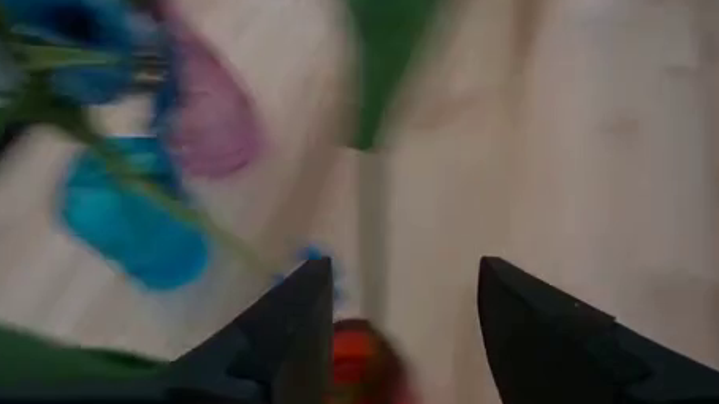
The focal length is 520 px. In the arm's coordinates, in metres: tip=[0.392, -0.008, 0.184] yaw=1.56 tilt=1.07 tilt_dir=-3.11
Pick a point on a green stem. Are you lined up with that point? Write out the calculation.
Green stem: at (371, 222)
Where the gripper would land if lowered straight down: below the picture
Offset right in the picture ≈ -0.019 m
Offset up in the picture ≈ 0.155 m
Picture right, in the arm's axes = (cos(yaw), sin(yaw)) = (cos(1.56), sin(1.56)) = (0.011, 1.000)
Picture up, in the arm's axes = (-sin(yaw), cos(yaw)) = (-1.000, 0.011)
Move = offset right × picture right + offset up × picture up = -0.019 × (0.011, 1.000) + 0.155 × (-1.000, 0.011) = (-0.155, -0.017) m
Goal = tip + move = (0.392, -0.008) + (-0.155, -0.017) = (0.237, -0.025) m
Length of the move = √((-0.155)² + (-0.017)²) = 0.156 m
Lined up (within 0.02 m)? 0.156 ≥ 0.02, so no
